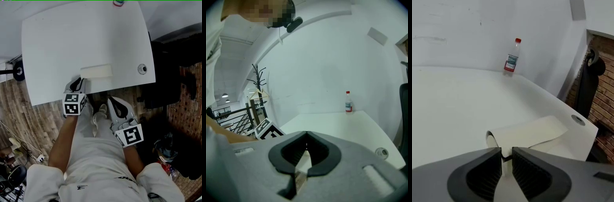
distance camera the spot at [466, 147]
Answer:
13.8cm
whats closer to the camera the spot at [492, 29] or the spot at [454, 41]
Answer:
The spot at [454, 41]
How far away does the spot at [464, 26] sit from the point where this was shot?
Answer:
36.6cm
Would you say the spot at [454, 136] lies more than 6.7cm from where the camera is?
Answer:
Yes
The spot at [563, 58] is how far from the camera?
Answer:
89.8cm
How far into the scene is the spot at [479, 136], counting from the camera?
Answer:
16.4cm
